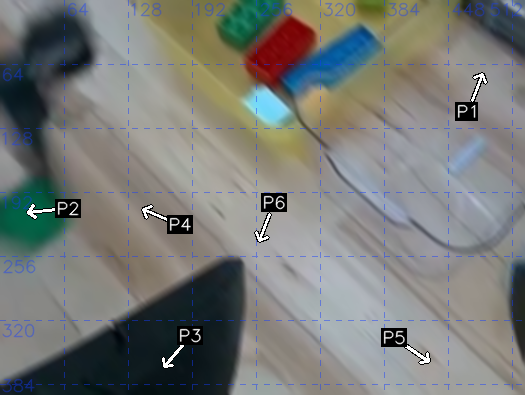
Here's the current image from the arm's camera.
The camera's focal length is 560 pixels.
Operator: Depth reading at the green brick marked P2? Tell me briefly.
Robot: Looks like 32.5 cm.
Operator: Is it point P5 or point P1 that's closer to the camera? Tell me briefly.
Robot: The nearer one is point P5.
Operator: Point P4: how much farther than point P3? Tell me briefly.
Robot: It's 41.0 cm farther away.
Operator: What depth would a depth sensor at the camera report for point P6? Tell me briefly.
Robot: About 45.7 cm.
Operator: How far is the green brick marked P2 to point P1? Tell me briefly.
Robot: approx 39.4 cm
